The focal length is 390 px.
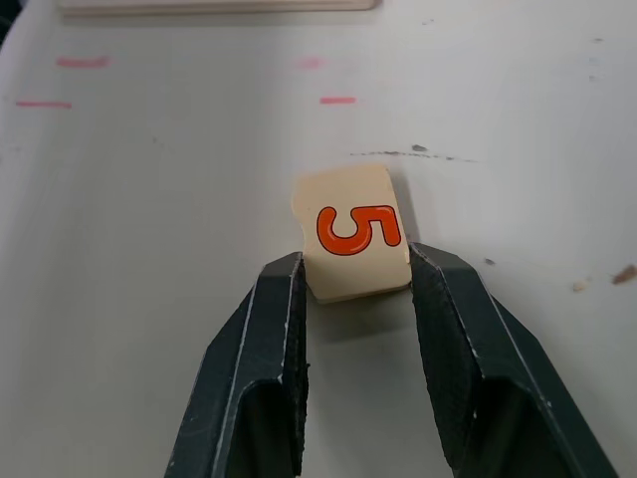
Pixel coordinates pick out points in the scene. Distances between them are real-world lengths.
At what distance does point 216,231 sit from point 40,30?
0.406 ft

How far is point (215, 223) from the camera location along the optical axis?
10.8 cm

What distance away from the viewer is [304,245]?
0.103m

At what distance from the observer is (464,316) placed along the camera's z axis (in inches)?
2.62

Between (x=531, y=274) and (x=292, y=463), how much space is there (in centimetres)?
6.9

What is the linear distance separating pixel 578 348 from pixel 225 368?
7.7 cm

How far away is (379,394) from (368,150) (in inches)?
2.63

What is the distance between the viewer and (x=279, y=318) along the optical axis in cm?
6.8

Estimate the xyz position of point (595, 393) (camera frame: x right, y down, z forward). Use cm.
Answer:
(5.9, 3.4, 8.0)

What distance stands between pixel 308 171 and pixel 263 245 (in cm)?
2.6

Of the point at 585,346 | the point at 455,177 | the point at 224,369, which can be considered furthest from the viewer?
the point at 455,177

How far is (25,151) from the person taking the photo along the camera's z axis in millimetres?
127

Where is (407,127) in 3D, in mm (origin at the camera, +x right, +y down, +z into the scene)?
(27, -32, 116)

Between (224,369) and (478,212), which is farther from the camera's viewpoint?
(478,212)

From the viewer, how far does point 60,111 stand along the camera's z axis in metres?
0.133

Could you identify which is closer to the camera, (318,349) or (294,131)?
(318,349)

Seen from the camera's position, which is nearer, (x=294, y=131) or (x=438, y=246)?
(x=438, y=246)

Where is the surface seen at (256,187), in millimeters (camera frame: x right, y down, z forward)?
(-17, -13, 112)

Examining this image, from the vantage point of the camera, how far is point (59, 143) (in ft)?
0.416

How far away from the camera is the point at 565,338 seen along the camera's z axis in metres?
0.086

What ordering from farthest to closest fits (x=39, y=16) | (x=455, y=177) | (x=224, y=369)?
(x=39, y=16)
(x=455, y=177)
(x=224, y=369)

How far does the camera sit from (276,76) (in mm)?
129

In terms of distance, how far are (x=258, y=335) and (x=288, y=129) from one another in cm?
7.3
